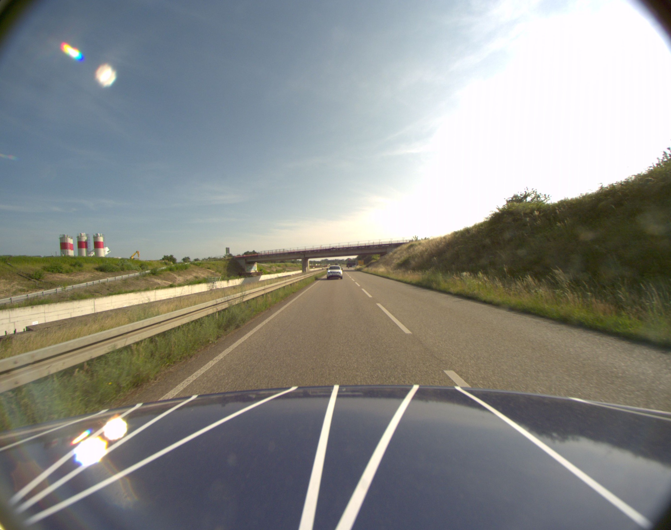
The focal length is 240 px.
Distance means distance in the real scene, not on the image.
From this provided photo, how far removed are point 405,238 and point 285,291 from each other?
5740 cm

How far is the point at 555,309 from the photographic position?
677 centimetres

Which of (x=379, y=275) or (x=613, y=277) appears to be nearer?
(x=613, y=277)

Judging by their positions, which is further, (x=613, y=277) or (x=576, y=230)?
(x=576, y=230)

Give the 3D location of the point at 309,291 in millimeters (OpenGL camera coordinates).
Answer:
(-1789, -1556, -15351)

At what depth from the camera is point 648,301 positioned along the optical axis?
684 cm

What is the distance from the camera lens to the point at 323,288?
17186 millimetres

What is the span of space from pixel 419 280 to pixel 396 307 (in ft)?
29.7

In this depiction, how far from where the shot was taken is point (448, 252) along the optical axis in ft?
87.9

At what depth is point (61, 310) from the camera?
2654 cm

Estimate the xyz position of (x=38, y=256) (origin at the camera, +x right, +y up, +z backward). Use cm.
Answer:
(-5796, 222, -4585)

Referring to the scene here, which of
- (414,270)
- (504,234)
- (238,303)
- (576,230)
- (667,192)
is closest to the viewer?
(238,303)

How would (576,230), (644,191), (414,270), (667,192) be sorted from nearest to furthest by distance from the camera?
(667,192) < (644,191) < (576,230) < (414,270)

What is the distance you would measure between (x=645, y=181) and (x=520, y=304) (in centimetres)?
1083

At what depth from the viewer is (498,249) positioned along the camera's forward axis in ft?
57.5

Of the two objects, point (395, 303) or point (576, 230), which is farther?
point (576, 230)

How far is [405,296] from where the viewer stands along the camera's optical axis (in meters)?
12.3

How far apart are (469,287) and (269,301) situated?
907cm

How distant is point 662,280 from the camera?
7247 millimetres

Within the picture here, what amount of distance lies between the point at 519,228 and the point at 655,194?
7.43m

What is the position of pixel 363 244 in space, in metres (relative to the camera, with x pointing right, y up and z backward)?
(7.91, 7.04, -71.07)

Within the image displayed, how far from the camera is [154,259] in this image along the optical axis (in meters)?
74.7

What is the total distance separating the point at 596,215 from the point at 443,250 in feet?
51.2
